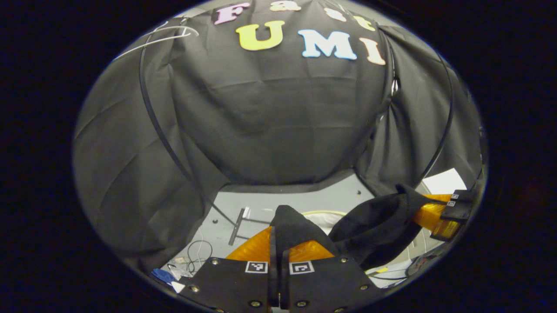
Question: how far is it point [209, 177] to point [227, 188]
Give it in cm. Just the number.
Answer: 23.5

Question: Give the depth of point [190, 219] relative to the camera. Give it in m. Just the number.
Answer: 0.828

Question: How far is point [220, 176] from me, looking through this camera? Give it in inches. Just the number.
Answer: 43.8

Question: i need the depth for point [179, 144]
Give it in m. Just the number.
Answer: 0.745

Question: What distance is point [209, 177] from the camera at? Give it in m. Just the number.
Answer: 1.003

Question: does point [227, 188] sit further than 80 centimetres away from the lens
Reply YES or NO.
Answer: YES

